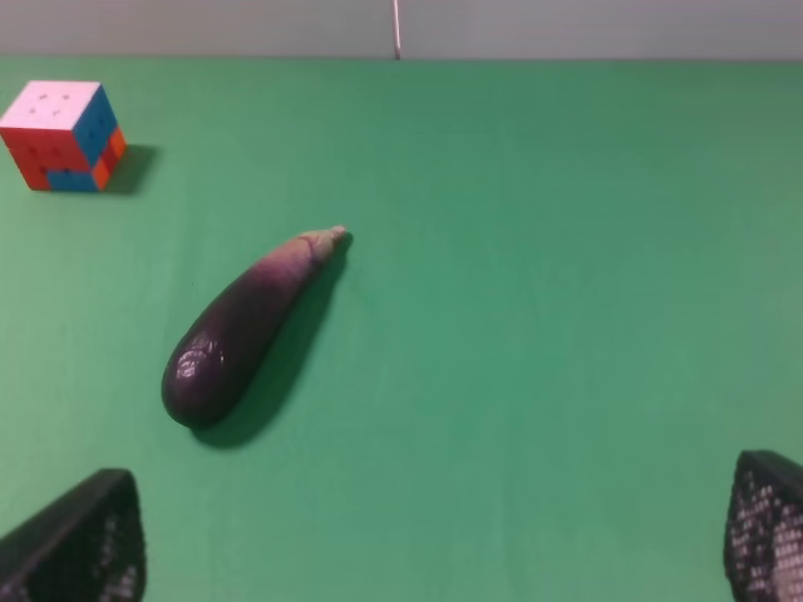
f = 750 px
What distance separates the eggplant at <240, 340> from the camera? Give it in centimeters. 41.1 cm.
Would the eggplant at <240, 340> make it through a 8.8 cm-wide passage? Yep.
